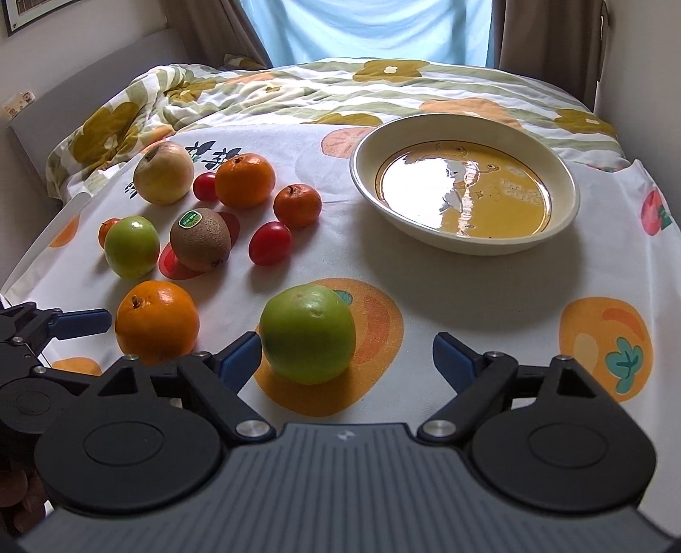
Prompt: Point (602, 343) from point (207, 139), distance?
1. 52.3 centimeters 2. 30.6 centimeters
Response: 1.

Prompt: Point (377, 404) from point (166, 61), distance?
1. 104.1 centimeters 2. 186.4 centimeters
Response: 2.

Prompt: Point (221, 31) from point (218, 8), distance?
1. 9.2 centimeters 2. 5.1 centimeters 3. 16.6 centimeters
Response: 3.

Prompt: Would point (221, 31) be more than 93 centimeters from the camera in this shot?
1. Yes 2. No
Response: 1.

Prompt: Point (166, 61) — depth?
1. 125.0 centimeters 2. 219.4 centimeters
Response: 1.

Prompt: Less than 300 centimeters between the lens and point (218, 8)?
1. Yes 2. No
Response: 1.

